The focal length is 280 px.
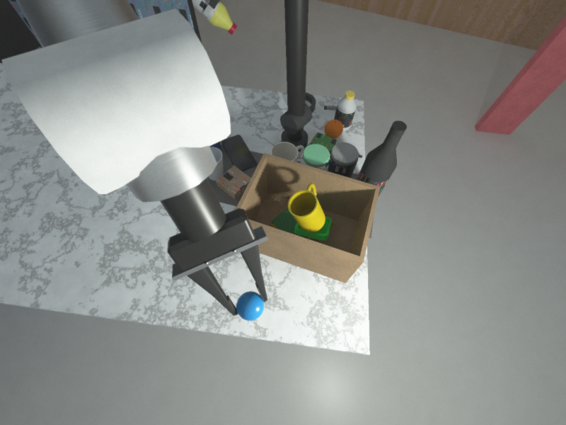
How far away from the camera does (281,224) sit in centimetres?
76.1

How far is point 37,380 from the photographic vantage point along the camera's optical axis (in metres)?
1.278

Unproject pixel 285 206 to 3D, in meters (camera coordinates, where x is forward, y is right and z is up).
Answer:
(0.829, 0.007, 0.018)

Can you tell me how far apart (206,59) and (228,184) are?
2.106 feet

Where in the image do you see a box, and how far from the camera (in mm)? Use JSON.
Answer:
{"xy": [233, 182], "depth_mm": 836}

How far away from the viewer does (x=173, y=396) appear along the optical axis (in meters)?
1.259

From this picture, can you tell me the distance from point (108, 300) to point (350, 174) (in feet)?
2.412

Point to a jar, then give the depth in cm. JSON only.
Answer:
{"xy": [343, 159], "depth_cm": 78.4}

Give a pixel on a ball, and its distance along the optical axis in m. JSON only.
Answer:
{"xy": [250, 306], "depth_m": 0.372}

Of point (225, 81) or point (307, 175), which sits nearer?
point (307, 175)

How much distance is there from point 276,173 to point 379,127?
1.640 meters

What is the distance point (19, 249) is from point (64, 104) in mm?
838

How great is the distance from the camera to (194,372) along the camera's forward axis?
51.37 inches

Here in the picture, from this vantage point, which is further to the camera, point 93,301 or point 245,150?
point 245,150

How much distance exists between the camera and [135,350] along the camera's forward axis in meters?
1.344

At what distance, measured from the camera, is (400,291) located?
151.0 centimetres

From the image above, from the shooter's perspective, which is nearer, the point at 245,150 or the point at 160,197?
the point at 160,197

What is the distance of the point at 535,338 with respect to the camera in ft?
4.628

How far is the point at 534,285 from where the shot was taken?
154.2cm

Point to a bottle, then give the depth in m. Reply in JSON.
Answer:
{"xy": [346, 110], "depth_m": 0.911}

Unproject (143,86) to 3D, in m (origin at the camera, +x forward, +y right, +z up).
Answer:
(0.186, -0.094, 0.084)
